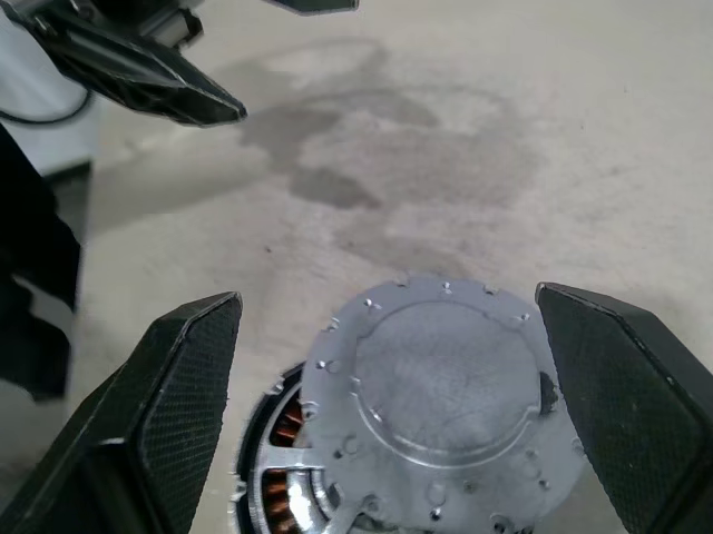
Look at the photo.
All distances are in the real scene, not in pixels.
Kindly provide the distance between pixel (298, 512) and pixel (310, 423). The 3D distance between pixel (298, 512) and pixel (310, 423) comes to 2.6 cm.
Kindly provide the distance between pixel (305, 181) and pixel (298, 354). The 3D distance between pixel (305, 181) and pixel (298, 354) comes to 11.9 cm.
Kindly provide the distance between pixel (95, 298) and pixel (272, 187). The 3D distance between pixel (95, 298) and pixel (272, 187) comes to 11.9 cm.
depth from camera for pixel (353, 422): In this image, the depth of pixel (353, 422) is roughly 11.9 cm.
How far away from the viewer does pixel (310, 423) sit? The depth of pixel (310, 423) is 12.5 cm.
